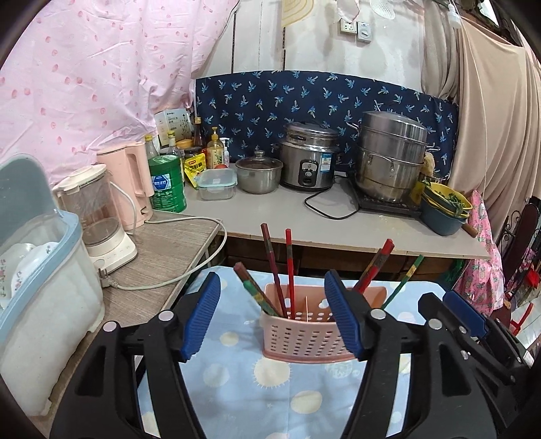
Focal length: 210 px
Which would the camera see as farther away: the small pot at (258, 174) or the green canister? Tell me briefly.
It would be the small pot.
the small pot at (258, 174), width
Answer in mm. Tell me briefly.
Close to 176 millimetres.
Which object lies further away from the lens, the pink perforated utensil holder or the blender? Tell me briefly.
That would be the blender.
